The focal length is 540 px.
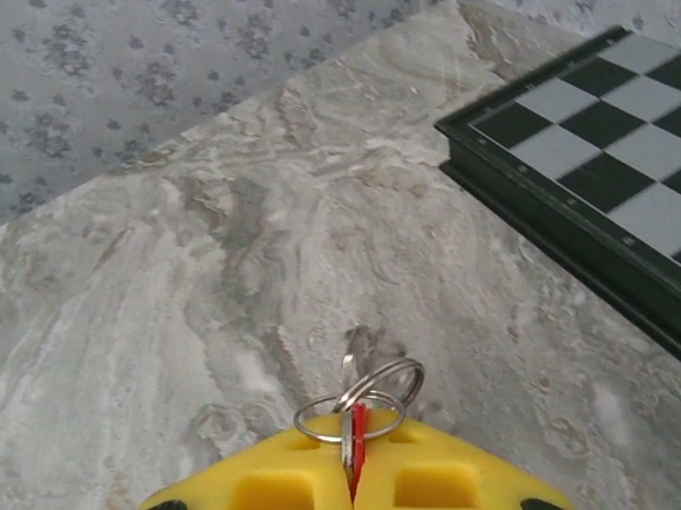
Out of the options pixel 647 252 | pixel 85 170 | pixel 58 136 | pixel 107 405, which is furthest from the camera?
pixel 85 170

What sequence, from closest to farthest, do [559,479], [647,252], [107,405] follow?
1. [559,479]
2. [647,252]
3. [107,405]

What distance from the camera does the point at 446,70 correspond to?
1.644 feet

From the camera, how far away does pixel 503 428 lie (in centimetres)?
27.2

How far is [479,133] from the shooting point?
36.5 cm

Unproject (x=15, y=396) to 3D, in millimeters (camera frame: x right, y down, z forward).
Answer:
(-213, 93, 355)

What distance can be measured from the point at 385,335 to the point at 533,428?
97 millimetres

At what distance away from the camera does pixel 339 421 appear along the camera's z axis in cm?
8.7

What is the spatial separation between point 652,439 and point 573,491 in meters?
0.05

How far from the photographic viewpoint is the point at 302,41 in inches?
23.77

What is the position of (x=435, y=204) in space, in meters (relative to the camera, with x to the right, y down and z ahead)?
(0.069, -0.036, 0.386)

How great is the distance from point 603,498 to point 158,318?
28.5cm

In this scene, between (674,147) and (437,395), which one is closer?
(437,395)

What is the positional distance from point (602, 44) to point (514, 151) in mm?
141

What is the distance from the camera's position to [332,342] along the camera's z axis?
32.9 centimetres

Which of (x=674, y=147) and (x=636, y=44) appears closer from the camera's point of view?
(x=674, y=147)

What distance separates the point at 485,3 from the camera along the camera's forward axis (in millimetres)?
584

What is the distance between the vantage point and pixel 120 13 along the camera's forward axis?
49.1 cm

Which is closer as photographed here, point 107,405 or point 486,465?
point 486,465

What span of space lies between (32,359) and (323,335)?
8.21 inches

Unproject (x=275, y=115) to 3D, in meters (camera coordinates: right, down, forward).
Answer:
(-0.063, -0.134, 0.512)

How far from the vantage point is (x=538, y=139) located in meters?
0.35

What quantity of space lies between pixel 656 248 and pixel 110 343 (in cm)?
34.0
